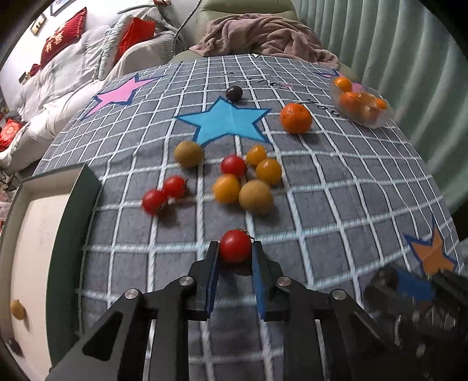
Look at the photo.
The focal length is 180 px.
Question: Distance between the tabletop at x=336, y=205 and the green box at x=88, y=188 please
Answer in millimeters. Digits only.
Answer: 241

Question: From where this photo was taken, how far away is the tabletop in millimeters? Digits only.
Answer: 146

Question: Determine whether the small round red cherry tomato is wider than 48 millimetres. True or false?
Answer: false

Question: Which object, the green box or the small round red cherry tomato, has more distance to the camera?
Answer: green box

